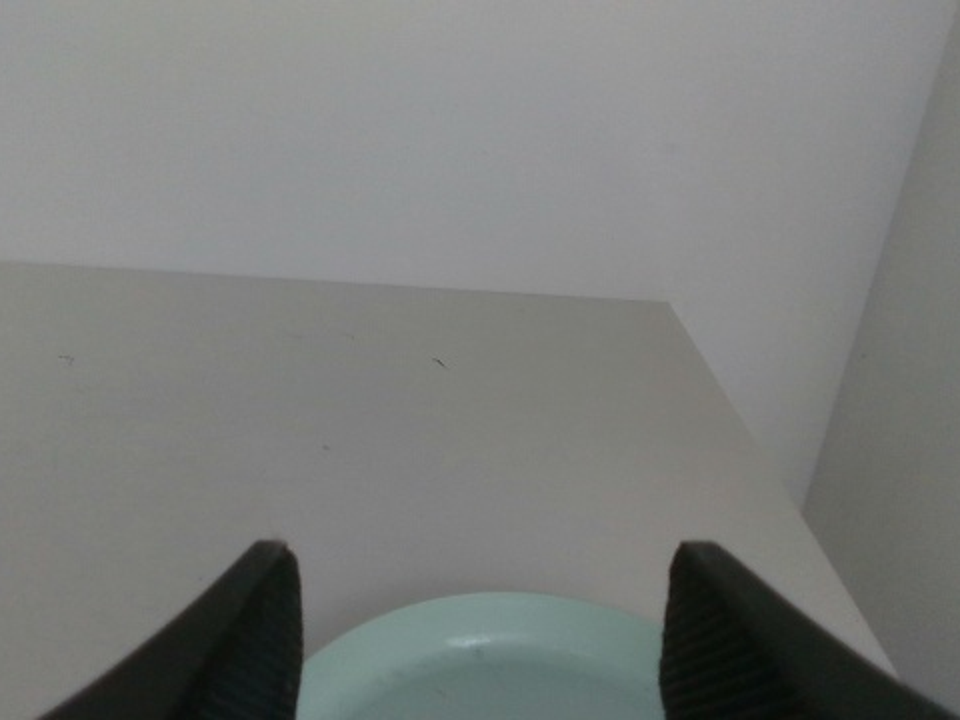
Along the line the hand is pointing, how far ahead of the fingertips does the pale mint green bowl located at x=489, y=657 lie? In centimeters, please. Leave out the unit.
17.2

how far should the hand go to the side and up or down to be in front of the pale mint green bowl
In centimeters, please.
1.2 to the right, 14.2 down

